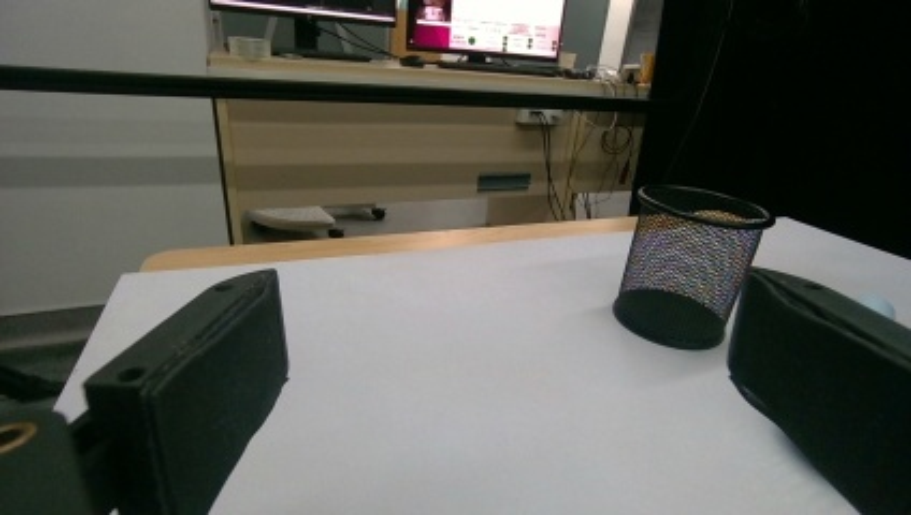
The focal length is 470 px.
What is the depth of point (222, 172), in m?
1.293
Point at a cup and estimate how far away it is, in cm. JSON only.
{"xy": [701, 228], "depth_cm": 29.7}
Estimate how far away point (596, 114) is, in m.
1.676
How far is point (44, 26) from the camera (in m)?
1.028
